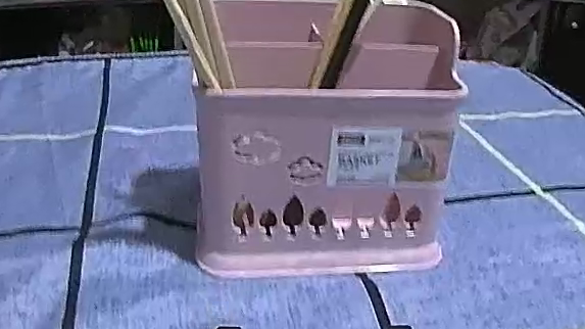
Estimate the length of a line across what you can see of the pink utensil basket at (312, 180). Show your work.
Actual span ≈ 13.8 cm
Opposite edges: (198, 137), (454, 137)
Span in the image = 454 − 198 = 256 px
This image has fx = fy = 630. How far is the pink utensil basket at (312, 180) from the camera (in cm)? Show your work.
Depth = focal length × actual span / span in the image = 630 × 13.8 / 256 = 34.0 cm
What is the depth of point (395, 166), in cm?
34.1
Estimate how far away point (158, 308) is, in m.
0.32
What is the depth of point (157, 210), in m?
0.41
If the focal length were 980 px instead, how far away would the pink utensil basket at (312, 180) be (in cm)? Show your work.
Depth = focal length × actual span / span in the image = 980 × 13.8 / 256 = 52.8 cm
